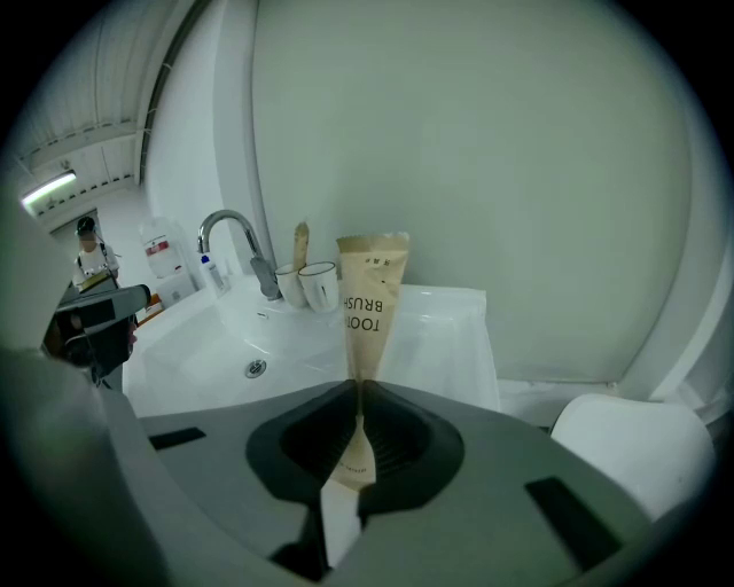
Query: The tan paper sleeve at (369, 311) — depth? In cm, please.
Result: Approximately 10.9 centimetres.
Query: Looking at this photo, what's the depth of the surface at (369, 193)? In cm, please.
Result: I'd estimate 42.1 centimetres.
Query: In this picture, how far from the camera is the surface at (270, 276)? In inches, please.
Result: About 15.0 inches.
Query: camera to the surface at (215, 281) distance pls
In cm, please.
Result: The surface at (215, 281) sits about 54.8 centimetres away.
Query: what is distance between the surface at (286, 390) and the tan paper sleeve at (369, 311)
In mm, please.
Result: About 376 millimetres apart.
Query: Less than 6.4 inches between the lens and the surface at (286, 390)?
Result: No.
